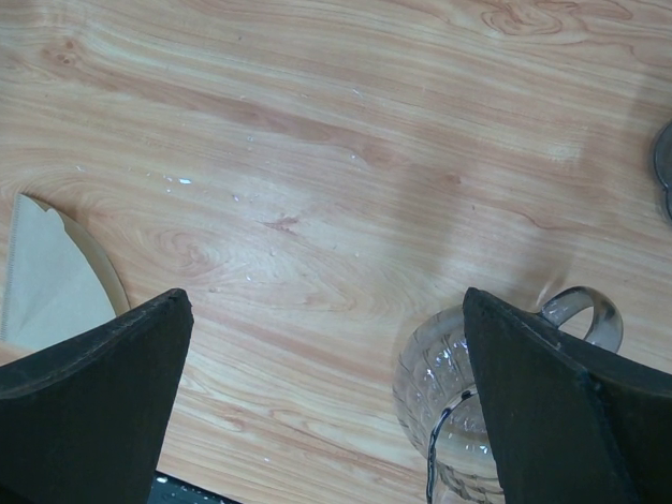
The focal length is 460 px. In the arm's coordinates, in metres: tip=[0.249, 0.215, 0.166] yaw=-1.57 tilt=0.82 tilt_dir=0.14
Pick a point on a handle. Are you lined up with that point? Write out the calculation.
Handle: at (580, 297)
Spot straight below the gripper: (355, 256)
Gap right in the image ≈ 0.124 m
Gap up in the image ≈ -0.018 m
Image right, in the arm's axes = (cos(yaw), sin(yaw)) = (cos(-1.57), sin(-1.57)) = (0.001, -1.000)
Image up, in the arm's axes = (-sin(yaw), cos(yaw)) = (1.000, 0.001)
Move = gap right × image right + gap up × image up = 0.124 × (0.001, -1.000) + (-0.018) × (1.000, 0.001) = (-0.018, -0.124) m
Target = tip + move = (0.249, 0.215) + (-0.018, -0.124) = (0.231, 0.091) m
Distance to move = √((-0.018)² + (-0.124)²) = 0.125 m
Lined up (within 0.02 m)? 0.125 ≥ 0.02, so no
